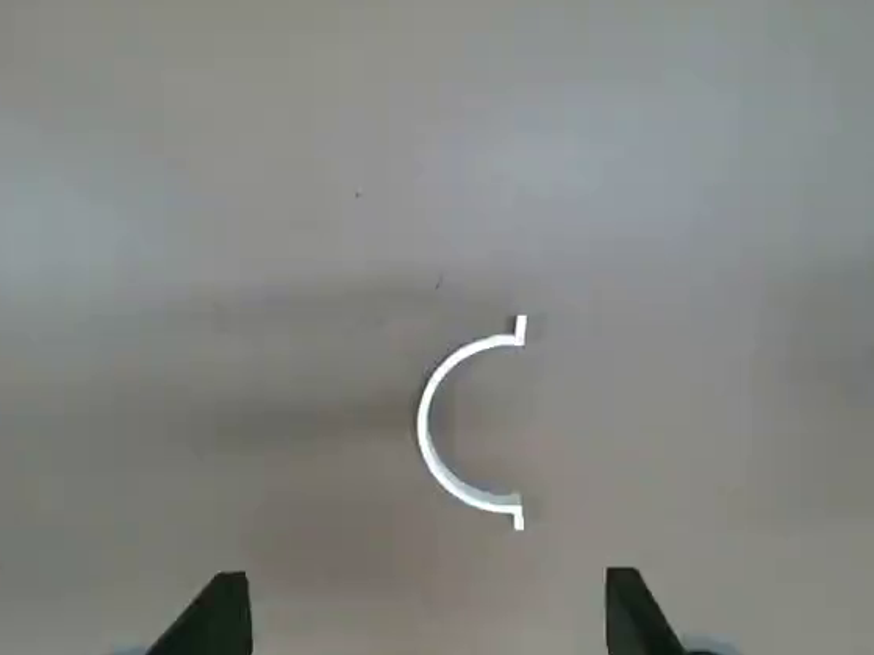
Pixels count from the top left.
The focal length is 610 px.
how far is the larger clamp near (426, 425) away from the gripper tips
A. 384 mm
B. 212 mm
A
